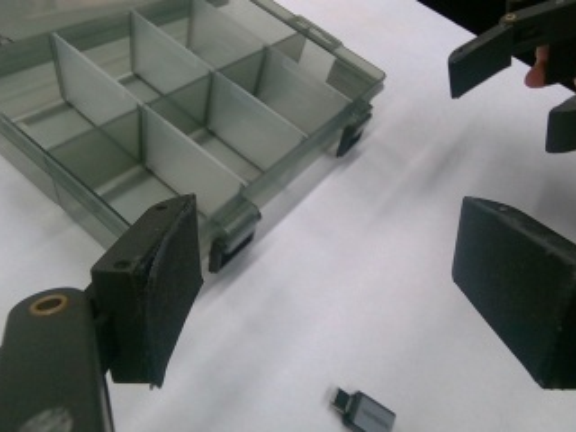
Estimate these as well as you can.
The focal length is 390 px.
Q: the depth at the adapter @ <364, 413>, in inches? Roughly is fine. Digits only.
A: 6
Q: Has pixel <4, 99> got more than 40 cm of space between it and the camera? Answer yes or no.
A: no
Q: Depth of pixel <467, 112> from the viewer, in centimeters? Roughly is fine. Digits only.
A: 34
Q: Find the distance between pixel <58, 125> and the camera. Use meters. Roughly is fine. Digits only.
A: 0.21
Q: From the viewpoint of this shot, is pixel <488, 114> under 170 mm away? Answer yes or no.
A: no
